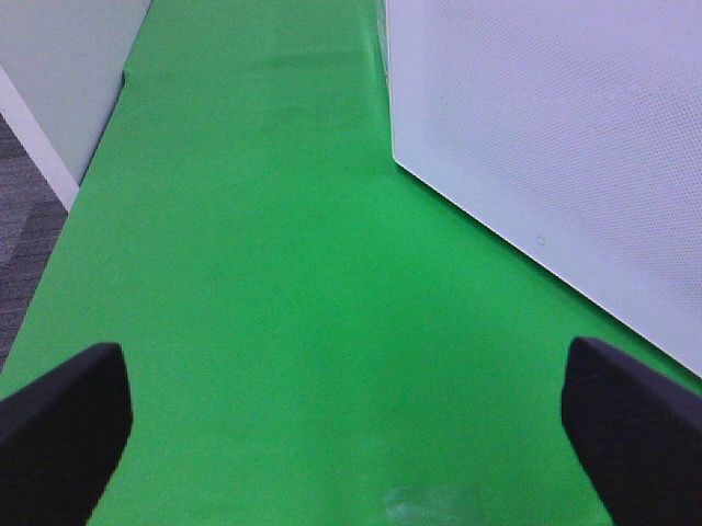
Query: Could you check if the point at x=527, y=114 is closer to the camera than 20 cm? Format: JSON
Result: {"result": false}
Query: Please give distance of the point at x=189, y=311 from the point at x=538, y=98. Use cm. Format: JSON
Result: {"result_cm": 29}
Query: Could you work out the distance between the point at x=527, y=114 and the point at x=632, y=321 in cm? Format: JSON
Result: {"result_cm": 16}
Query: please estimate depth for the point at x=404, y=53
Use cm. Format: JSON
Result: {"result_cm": 40}
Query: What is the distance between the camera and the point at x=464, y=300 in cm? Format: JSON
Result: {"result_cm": 40}
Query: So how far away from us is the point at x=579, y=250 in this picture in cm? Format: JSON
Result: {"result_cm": 37}
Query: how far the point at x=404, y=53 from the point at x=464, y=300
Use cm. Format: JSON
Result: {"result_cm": 19}
